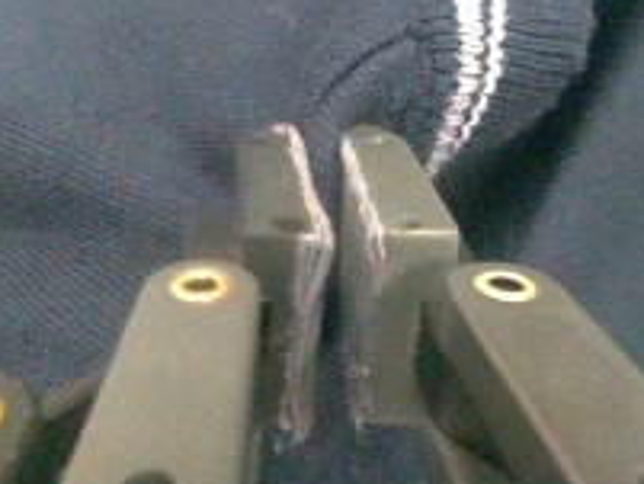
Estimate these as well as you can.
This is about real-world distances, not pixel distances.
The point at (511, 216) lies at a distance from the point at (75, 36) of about 10.5 centimetres.
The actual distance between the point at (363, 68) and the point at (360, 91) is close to 0.4 centimetres.
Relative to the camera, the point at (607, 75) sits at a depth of 18.8 centimetres.
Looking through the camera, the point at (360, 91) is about 12.0 centimetres away.
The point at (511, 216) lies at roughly 16.3 centimetres from the camera.
